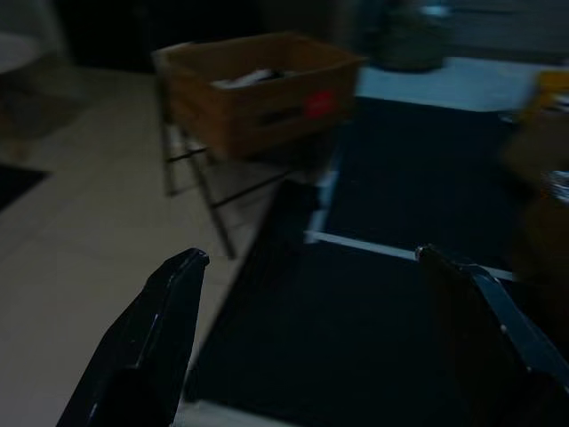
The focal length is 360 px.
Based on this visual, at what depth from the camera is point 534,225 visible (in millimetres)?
955

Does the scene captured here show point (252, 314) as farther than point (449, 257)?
Yes

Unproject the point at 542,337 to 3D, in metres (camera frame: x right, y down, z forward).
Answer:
(0.049, 0.024, 0.070)

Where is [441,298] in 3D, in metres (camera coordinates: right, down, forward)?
(0.039, 0.022, 0.094)

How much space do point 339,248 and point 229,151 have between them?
0.479m

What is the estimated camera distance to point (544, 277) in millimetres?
936

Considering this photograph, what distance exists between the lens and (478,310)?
78 millimetres

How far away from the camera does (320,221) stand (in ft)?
4.024

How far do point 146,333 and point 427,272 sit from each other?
7.4 centimetres

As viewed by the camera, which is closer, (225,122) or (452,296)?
(452,296)

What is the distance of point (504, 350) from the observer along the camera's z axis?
70 mm

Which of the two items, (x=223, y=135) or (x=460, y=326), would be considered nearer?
(x=460, y=326)

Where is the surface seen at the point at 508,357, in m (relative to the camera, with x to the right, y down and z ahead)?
(0.042, 0.028, 0.069)

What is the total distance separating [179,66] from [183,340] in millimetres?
890

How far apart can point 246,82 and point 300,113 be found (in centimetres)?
17.1

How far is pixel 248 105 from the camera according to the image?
2.679 feet

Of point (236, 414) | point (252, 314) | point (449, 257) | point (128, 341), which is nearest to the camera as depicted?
point (128, 341)

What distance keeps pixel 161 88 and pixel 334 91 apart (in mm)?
483

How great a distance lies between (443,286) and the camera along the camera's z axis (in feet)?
0.304

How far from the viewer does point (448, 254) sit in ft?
0.312

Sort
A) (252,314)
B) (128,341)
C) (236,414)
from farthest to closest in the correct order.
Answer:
(252,314) → (236,414) → (128,341)

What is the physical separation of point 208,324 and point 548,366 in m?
0.951

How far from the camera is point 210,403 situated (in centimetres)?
80.3
